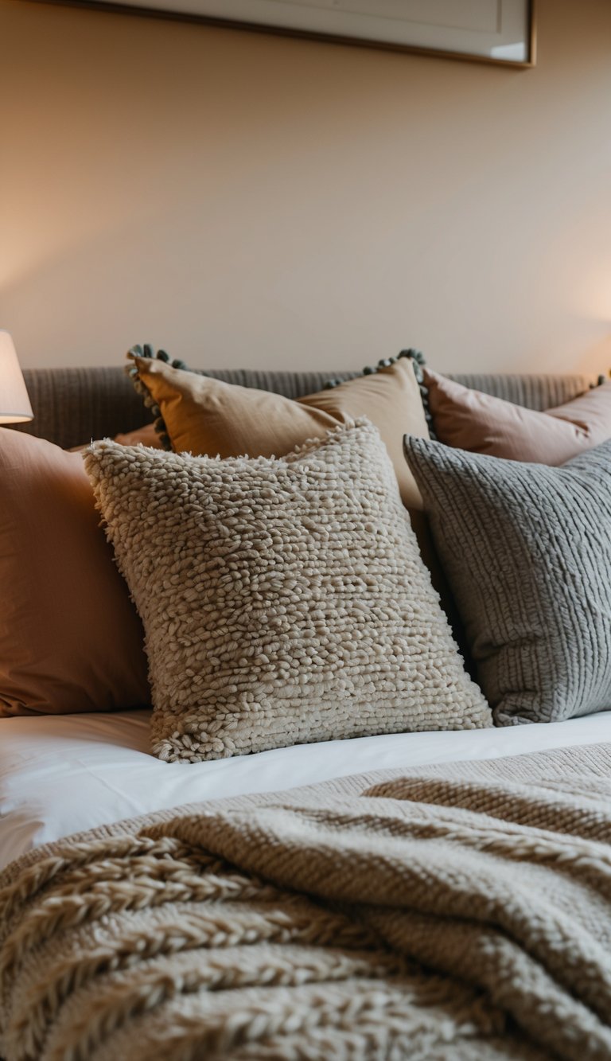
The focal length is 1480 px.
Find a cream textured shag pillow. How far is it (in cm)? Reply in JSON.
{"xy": [280, 598], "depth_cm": 191.4}
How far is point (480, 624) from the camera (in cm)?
211.5
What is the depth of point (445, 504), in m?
2.14
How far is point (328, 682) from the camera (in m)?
1.90
